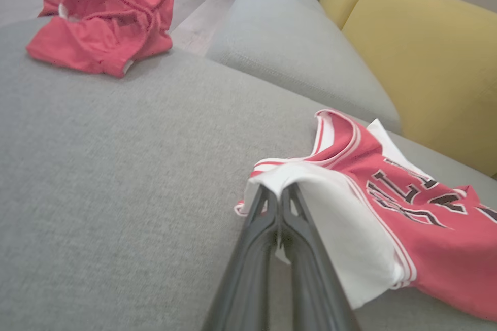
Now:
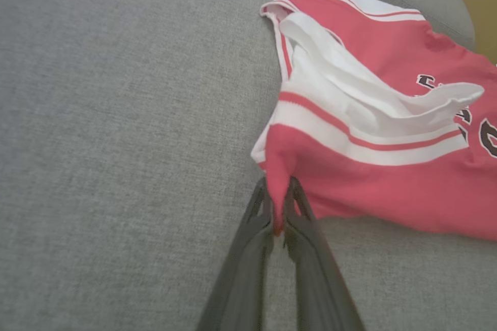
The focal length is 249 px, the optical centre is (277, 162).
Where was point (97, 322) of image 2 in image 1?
[31, 310]
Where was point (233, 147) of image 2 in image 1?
[160, 193]
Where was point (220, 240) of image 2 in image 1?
[137, 257]
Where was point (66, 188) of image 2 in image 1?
[30, 216]
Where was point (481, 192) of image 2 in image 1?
hidden
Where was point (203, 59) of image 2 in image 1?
[149, 135]
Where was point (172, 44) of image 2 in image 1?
[128, 125]
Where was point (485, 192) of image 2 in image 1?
hidden
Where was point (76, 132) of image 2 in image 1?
[45, 180]
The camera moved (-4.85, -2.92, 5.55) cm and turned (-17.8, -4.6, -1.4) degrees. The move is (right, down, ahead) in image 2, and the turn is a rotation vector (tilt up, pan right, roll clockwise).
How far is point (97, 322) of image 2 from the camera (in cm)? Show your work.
Same point in image 1: (31, 310)
Lens distortion: too large to triangulate
Depth by eye ≈ 9.0 cm
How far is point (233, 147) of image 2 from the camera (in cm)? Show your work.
Same point in image 1: (160, 193)
Lens distortion: small
With the camera's turn undone = (160, 193) rotated by (17.8, 4.6, 1.4) degrees = (183, 113)
Disparity in x = 183 − 233 = -50 px
Pixels from centre = 183 − 277 = -94 px
Depth = (focal length × move right − pixels from centre × move ahead) / disparity = (249 × (-4.85) − (-94) × 5.55) / (-50) = (-1207.65 − (-521.7)) / (-50) = -685.95 / (-50) = 13.7 cm
